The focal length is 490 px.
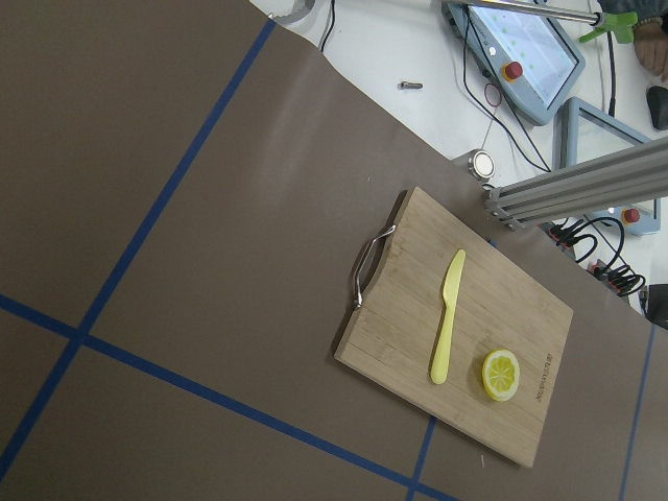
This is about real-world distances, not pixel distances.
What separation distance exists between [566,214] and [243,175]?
406 millimetres

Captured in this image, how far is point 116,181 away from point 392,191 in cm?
31.9

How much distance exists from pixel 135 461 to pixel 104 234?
208 mm

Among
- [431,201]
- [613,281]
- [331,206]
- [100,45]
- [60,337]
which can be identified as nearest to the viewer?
[60,337]

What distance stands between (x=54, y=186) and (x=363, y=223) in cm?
32.4

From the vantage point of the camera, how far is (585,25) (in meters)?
1.036

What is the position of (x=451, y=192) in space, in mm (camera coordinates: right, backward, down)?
(158, -658, -82)

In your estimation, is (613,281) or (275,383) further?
(613,281)

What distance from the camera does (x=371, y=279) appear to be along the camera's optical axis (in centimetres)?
57.5

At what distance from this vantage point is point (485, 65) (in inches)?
33.60

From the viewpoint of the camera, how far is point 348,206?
1.896 ft

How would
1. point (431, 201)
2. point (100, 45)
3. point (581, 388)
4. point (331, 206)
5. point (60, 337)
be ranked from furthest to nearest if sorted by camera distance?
point (581, 388) → point (431, 201) → point (331, 206) → point (100, 45) → point (60, 337)

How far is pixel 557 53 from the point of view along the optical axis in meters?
0.943

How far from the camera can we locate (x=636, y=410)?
2.592 feet

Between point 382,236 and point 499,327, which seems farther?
point 499,327

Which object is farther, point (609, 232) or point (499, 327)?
point (609, 232)

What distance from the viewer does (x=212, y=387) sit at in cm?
47.6

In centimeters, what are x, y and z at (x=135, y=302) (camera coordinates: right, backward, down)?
(-18.6, -45.3, 4.6)

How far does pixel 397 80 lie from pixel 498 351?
44.4cm

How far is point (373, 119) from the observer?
612 millimetres

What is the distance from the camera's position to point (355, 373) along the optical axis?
55.3 cm

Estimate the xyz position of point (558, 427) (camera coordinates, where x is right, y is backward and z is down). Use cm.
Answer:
(32.3, -69.9, 25.1)

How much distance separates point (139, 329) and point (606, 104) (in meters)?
1.057
